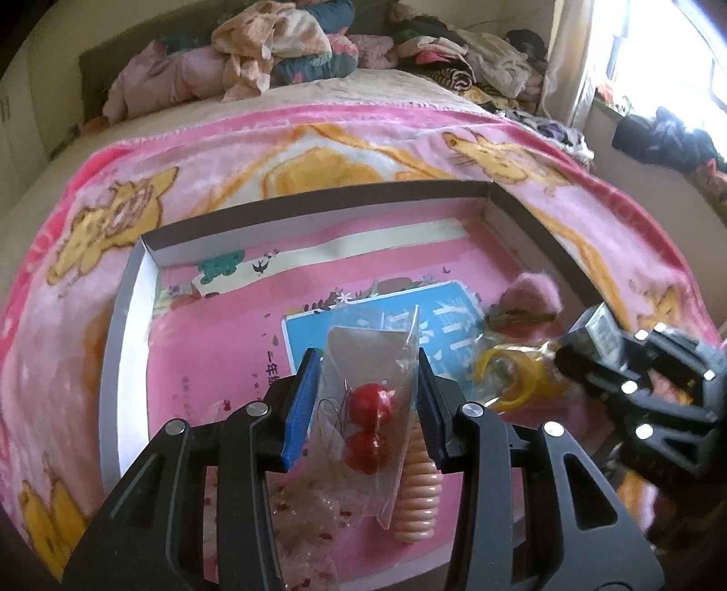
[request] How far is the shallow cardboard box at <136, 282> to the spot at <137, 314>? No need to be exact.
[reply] 2 centimeters
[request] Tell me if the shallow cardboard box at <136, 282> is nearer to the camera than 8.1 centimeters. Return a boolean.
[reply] false
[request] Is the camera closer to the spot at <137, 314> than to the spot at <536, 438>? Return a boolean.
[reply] false
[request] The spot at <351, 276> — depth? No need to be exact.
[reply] 19 centimeters
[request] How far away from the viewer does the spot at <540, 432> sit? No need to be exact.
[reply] 6 centimeters
